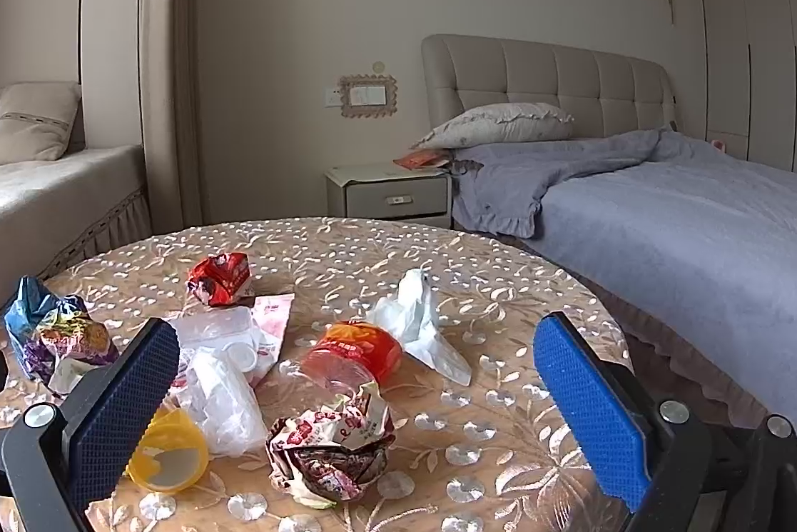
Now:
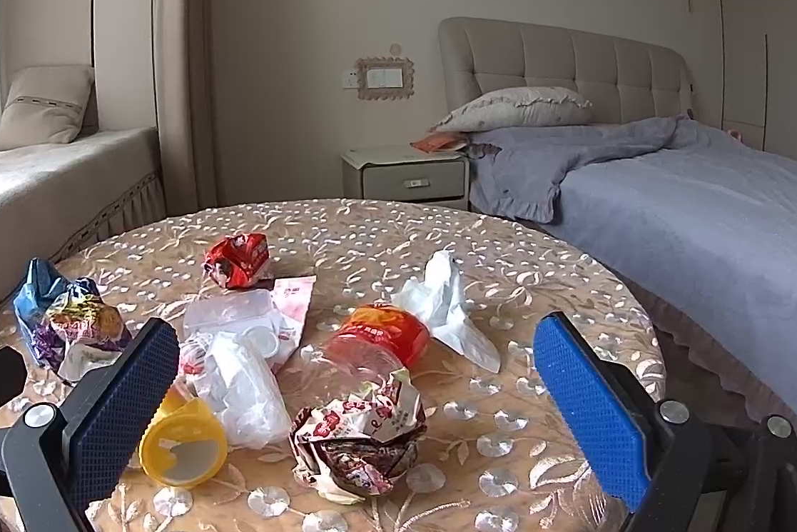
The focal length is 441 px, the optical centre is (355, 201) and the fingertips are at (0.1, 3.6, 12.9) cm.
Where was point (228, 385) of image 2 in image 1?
[208, 397]
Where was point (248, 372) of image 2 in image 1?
[226, 384]
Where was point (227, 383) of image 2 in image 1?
[207, 394]
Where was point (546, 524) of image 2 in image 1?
[510, 528]
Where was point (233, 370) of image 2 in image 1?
[212, 382]
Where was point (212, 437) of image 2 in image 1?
[193, 445]
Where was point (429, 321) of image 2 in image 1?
[401, 337]
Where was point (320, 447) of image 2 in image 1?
[294, 454]
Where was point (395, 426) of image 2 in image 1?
[363, 435]
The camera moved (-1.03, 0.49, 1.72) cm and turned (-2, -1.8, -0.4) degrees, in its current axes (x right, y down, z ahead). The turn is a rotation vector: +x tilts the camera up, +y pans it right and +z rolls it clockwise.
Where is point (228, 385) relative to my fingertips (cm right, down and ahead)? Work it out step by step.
Match in image 1: (208, 397)
Lens distortion: too large to triangulate
Depth ≈ 22.8 cm
Right of the camera ≈ -7.2 cm
Down from the camera ≈ 10.5 cm
Offset = (right, down, depth) − fingertips = (-7.2, 10.5, 22.8) − (0.1, 3.6, 12.9) = (-7.3, 6.9, 9.9) cm
Between the fingers? no
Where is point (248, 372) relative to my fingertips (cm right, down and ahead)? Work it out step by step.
Match in image 1: (226, 384)
Lens distortion: too large to triangulate
Depth ≈ 22.7 cm
Right of the camera ≈ -5.9 cm
Down from the camera ≈ 9.5 cm
Offset = (right, down, depth) − fingertips = (-5.9, 9.5, 22.7) − (0.1, 3.6, 12.9) = (-6.0, 5.9, 9.8) cm
Between the fingers? no
